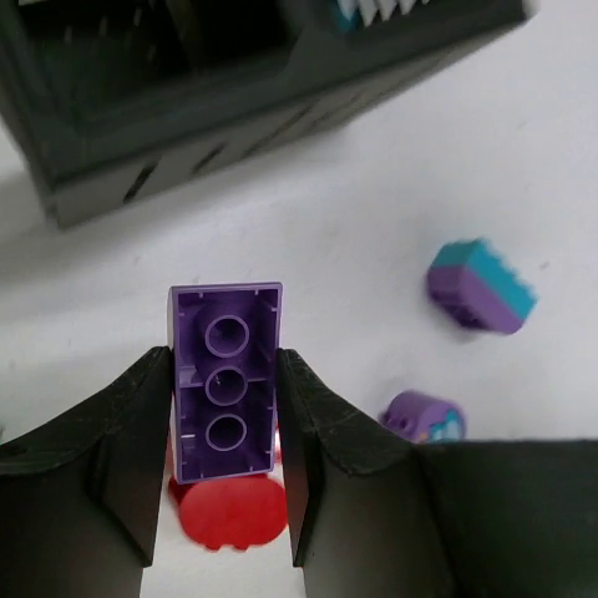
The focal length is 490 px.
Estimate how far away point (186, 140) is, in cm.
14.3
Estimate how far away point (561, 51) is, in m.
0.361
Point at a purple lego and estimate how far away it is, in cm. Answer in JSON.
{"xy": [222, 324], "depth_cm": 14.4}
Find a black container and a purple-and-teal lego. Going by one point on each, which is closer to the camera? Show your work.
Black container: at (140, 96), depth ≈ 13.6 cm
Purple-and-teal lego: at (482, 293), depth ≈ 30.5 cm
Depths: 13.6 < 30.5
Answer: black container
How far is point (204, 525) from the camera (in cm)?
25.2
